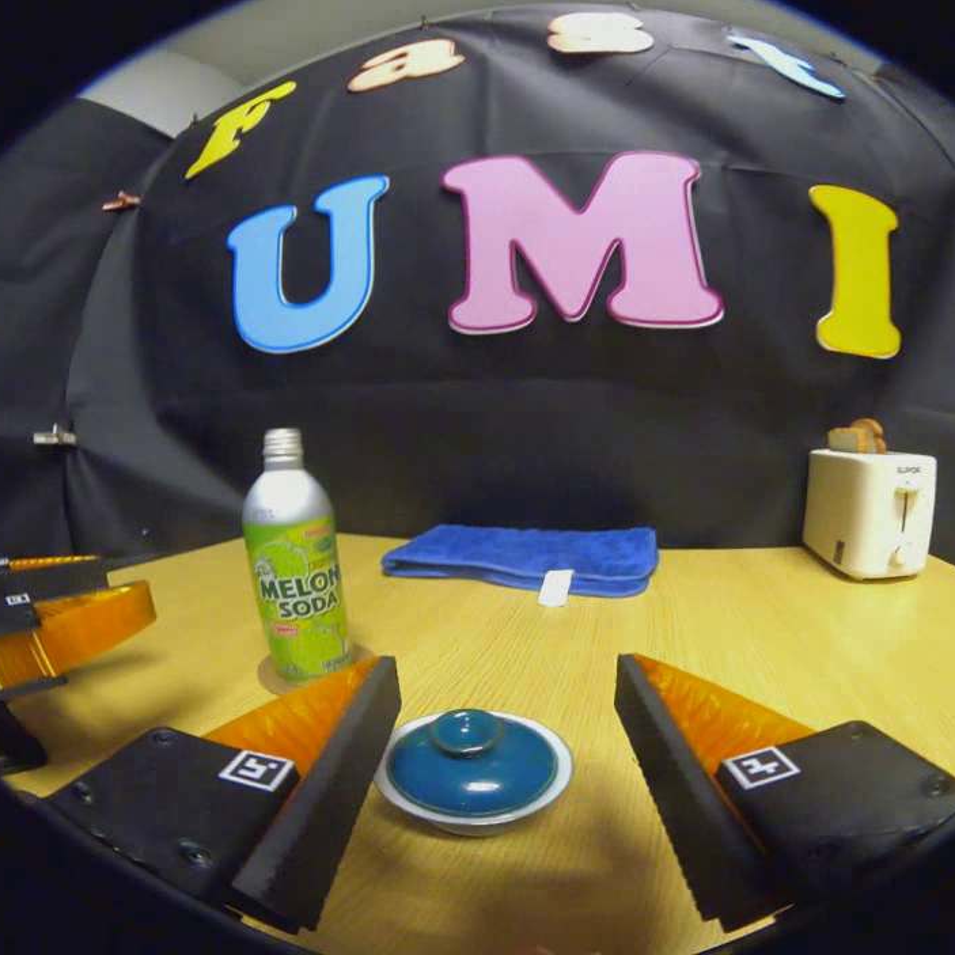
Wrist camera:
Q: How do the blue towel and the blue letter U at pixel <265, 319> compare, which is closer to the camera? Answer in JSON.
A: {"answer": "blue towel"}
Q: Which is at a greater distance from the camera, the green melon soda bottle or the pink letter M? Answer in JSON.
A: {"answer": "pink letter M"}
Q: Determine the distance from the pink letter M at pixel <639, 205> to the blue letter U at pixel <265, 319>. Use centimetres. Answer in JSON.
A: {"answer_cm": 62.4}
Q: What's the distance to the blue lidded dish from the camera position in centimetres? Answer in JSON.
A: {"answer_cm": 12.2}
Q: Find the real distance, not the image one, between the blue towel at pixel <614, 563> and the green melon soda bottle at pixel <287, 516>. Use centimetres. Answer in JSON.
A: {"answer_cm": 39.9}
